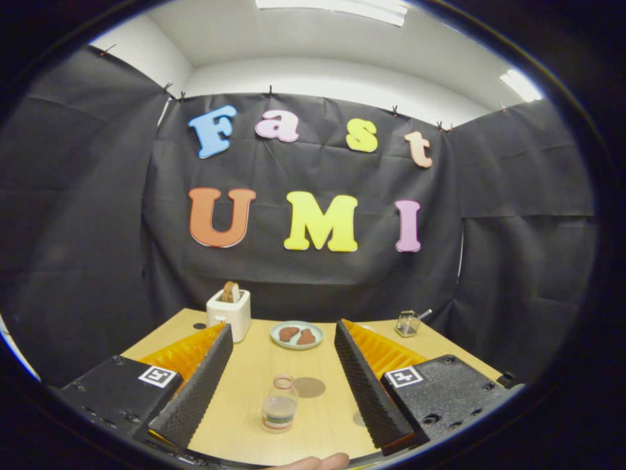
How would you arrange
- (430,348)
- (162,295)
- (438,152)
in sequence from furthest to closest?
(438,152), (162,295), (430,348)

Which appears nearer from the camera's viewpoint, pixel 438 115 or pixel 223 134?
pixel 223 134

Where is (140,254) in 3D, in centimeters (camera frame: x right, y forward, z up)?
(-81.3, 76.9, -10.1)

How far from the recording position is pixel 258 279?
35.16 inches

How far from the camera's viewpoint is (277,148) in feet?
3.21

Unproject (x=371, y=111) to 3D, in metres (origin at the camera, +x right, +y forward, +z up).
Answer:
(0.397, 1.096, 0.888)

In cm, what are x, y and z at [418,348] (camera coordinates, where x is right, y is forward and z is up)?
(40.6, 60.6, -46.4)

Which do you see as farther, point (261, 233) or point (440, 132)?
point (440, 132)

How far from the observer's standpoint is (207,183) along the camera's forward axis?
907 mm

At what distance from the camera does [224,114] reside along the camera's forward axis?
943mm

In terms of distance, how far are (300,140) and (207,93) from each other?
31.21 inches

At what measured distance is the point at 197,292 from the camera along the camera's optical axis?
0.85m

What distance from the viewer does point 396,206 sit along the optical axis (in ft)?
3.41

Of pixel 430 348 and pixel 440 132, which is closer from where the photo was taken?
pixel 430 348

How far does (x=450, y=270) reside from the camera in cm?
106.2

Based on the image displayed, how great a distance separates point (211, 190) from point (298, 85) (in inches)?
39.27

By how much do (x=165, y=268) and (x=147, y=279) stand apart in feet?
0.41

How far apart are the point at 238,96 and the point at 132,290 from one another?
4.437 ft

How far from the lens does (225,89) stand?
988 millimetres

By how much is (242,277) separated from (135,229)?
0.59 m

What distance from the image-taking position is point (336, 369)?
48.9cm

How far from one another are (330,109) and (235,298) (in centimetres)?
121.3

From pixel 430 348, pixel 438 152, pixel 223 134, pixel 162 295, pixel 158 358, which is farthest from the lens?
pixel 438 152
